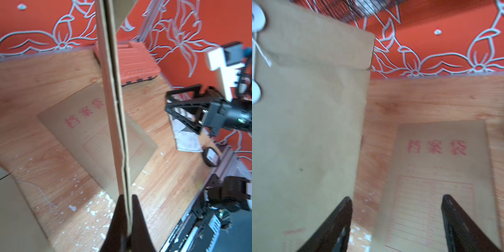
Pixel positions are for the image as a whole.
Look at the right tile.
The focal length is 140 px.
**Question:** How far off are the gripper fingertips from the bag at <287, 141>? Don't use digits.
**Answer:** Five inches

